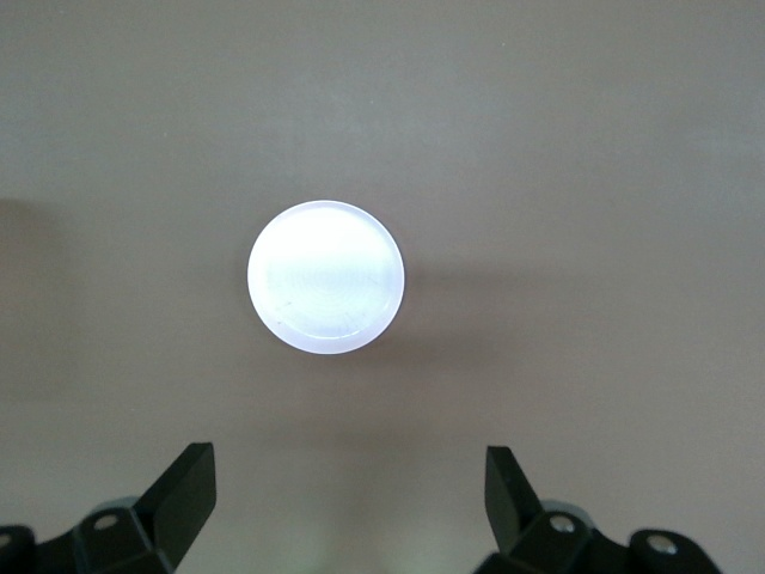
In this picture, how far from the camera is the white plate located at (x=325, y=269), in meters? 0.559 m.
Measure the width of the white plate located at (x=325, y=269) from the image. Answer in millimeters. 185 mm.
